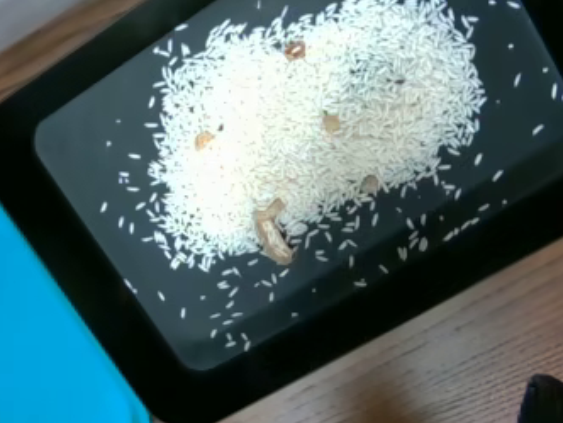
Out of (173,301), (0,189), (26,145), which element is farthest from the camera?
(173,301)

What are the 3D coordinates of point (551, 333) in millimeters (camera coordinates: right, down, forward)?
(149, 67, 312)

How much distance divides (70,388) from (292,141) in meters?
0.195

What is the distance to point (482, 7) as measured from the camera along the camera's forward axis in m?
0.270

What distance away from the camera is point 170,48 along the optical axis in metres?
0.276

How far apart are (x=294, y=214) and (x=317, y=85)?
6.8 cm

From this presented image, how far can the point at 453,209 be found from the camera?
0.963ft

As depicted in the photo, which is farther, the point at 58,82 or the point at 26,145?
the point at 26,145

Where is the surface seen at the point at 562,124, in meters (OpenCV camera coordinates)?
(0.141, -0.044, 0.283)

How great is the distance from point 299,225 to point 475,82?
0.114 m

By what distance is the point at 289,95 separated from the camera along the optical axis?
0.913ft

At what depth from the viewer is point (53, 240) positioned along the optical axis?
0.914 ft

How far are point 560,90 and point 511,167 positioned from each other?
0.143 feet

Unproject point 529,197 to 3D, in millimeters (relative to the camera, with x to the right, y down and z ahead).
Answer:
(128, -7, 291)

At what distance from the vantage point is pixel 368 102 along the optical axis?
0.918 feet

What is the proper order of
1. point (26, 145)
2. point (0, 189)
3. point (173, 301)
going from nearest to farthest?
point (0, 189) → point (26, 145) → point (173, 301)

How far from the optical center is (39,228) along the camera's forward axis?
10.74 inches

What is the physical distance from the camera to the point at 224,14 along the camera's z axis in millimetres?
272

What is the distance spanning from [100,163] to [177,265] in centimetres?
6.9

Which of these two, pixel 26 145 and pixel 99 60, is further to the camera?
pixel 26 145

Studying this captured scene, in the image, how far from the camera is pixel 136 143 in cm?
28.7

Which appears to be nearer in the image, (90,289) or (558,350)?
(90,289)

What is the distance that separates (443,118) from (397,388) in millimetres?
154
